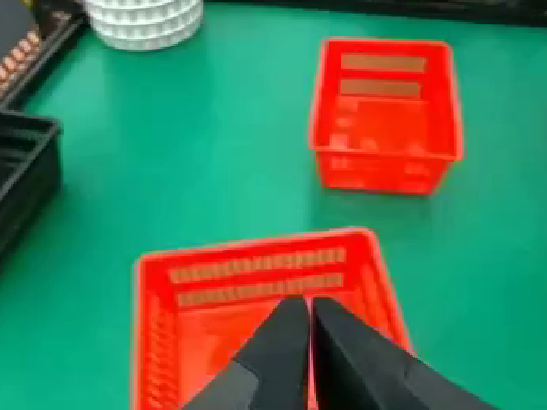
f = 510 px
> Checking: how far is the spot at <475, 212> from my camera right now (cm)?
About 40.9 centimeters
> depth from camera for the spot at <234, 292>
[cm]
About 35.1 centimeters
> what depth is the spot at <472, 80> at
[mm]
About 523 millimeters
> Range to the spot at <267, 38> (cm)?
About 59.0 centimeters
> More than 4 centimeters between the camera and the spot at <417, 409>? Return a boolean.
True
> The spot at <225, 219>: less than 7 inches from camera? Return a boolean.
False
